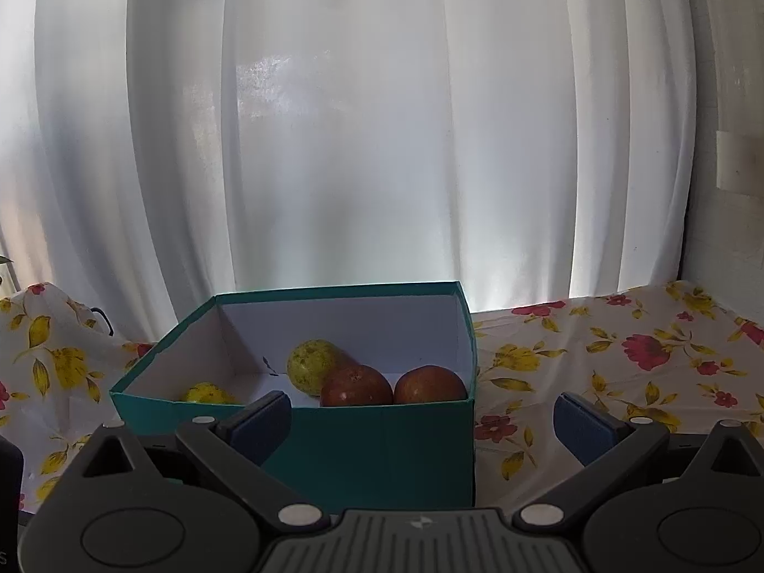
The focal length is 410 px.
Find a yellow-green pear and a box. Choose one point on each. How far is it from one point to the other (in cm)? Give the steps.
Yellow-green pear: pixel (310, 365), depth ≈ 40.3 cm
Box: pixel (381, 450), depth ≈ 25.2 cm
Gap in the image plane ≈ 9.2 cm
Depth gap = 40.3 − 25.2 = 15.1 cm
Distance = √(gap in the image plane² + depth gap²) = √(9.2² + 15.1²) = 17.7 cm
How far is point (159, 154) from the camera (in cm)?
43.5
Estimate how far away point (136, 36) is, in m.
0.354
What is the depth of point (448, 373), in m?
0.365
